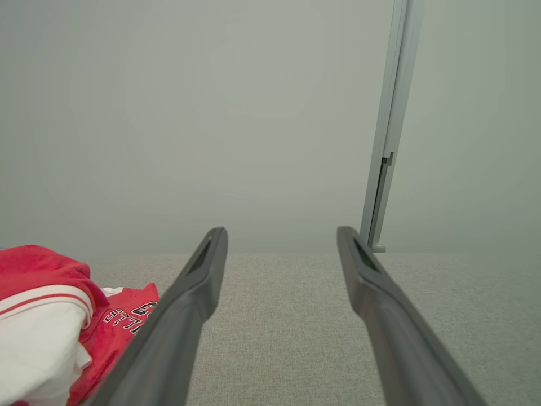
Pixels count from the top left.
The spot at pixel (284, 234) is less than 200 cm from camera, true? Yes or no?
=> Yes.
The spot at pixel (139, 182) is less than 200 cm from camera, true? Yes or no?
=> Yes.
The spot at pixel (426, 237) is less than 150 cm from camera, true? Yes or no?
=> Yes.
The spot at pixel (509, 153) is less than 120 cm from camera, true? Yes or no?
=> Yes.
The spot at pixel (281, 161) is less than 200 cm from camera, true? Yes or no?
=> Yes.
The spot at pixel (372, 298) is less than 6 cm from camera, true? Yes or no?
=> No.
